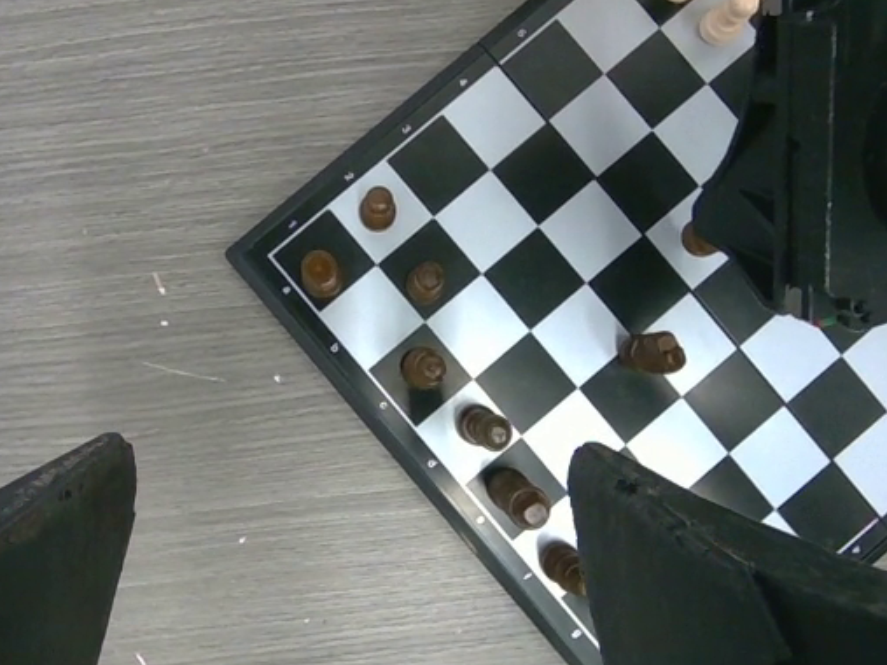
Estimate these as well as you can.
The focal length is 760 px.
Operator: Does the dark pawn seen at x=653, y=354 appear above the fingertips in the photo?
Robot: yes
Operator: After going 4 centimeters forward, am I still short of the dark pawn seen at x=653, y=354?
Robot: yes
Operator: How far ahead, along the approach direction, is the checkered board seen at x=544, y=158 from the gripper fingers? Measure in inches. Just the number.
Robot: 7.5
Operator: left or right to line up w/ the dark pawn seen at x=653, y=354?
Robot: right
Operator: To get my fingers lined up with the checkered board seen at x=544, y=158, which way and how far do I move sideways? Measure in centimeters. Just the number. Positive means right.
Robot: 8.0
